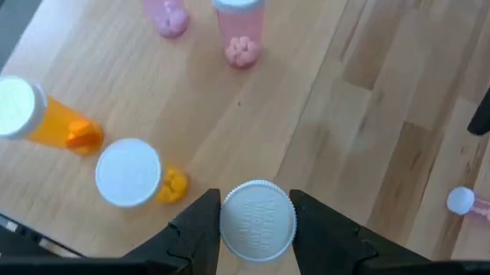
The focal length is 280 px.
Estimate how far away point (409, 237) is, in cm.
29.2
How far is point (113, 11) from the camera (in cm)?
19.2
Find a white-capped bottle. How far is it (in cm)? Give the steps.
Position in the image: (257, 219)
Endpoints: (258, 180), (258, 262)
Apparent span = 262 - 180 = 82 px
Real span ≈ 2.7 cm
Depth = focal length · real span / apparent span = 280 · 2.7 / 82 = 9.2 cm
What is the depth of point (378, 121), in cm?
31.5
